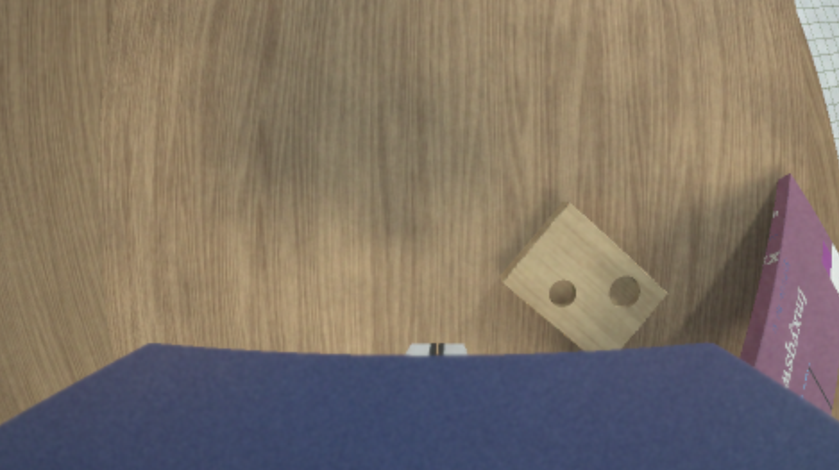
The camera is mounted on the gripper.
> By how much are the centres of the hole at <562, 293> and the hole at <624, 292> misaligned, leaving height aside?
31mm
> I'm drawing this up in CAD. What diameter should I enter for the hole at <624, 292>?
16mm
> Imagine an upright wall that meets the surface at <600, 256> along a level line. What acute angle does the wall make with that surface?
90°
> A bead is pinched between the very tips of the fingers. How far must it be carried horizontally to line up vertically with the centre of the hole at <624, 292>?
87mm
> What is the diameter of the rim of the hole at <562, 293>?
13mm
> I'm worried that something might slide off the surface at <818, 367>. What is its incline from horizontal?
37°
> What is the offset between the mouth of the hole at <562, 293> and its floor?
8mm
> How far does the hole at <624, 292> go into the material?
6mm
